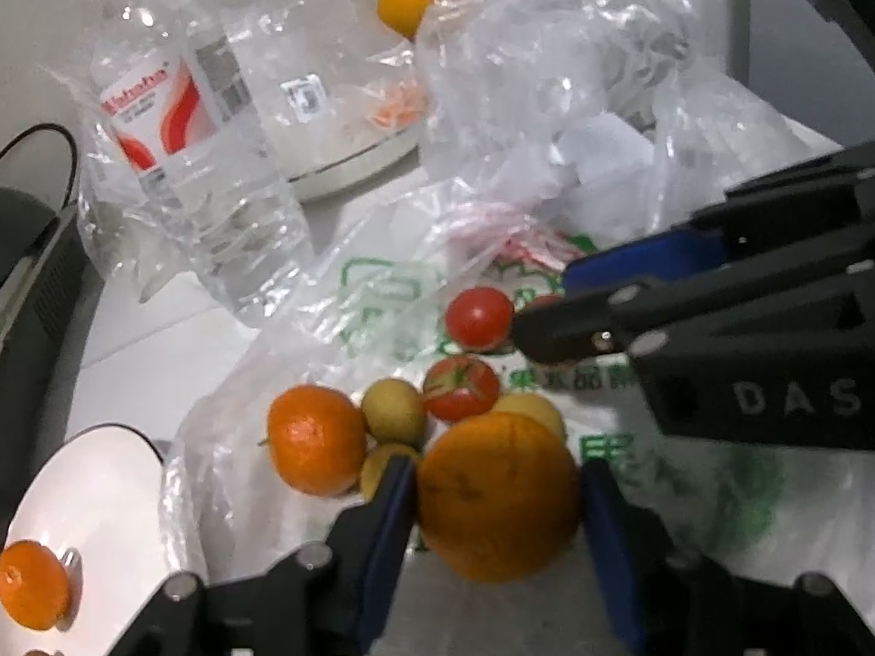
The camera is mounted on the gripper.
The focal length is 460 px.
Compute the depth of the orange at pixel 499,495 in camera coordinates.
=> Close to 3.9 inches.
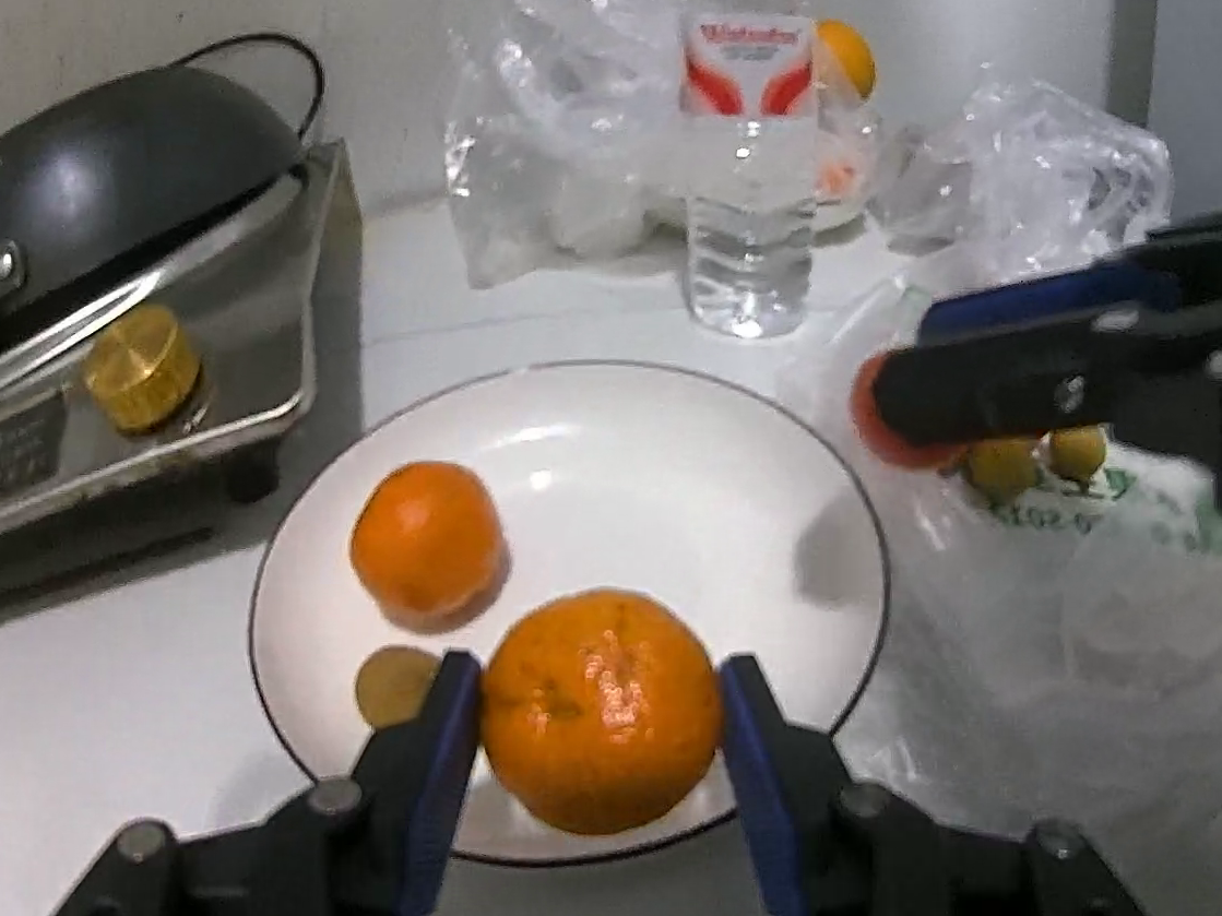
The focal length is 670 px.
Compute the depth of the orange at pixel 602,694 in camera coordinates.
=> Close to 4.0 inches.
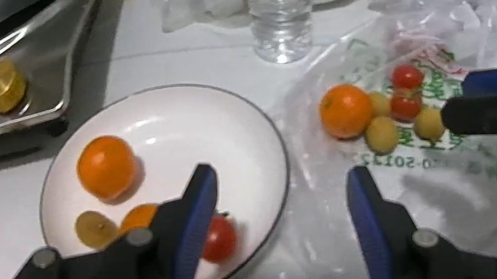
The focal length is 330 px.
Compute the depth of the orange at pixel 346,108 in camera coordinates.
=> Close to 9.3 inches.
